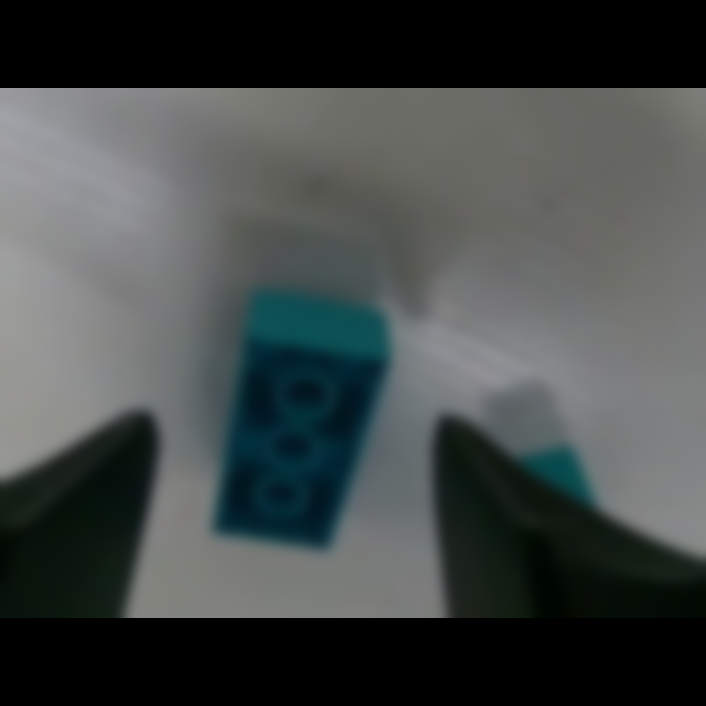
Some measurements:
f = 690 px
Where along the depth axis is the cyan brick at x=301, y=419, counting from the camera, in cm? About 15.3 centimeters
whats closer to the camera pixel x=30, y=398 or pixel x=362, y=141 Pixel x=362, y=141
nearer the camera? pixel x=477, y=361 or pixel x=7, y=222 Pixel x=7, y=222
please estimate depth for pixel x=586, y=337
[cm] About 17.2 centimeters
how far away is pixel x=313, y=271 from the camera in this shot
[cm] About 15.9 centimeters
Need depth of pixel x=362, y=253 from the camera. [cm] About 15.7 centimeters
